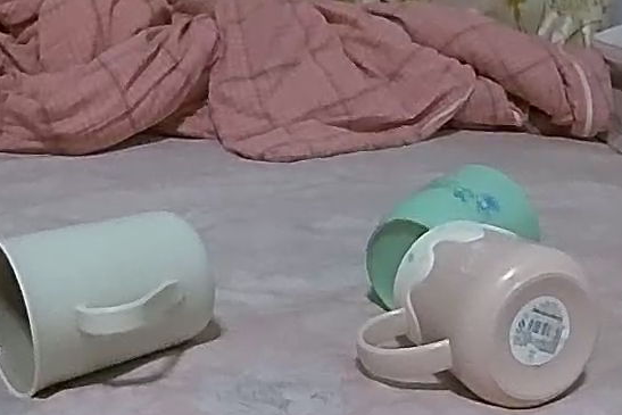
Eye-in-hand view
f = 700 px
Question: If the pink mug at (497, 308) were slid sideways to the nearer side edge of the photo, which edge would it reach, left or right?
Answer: Right

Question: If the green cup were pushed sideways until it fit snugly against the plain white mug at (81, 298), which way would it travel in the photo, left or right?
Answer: Left

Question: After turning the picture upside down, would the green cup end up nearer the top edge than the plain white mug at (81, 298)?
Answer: No

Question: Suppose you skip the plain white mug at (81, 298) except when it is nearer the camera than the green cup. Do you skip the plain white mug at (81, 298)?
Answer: No

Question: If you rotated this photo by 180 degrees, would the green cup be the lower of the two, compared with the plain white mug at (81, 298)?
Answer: Yes

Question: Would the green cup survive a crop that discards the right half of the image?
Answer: No

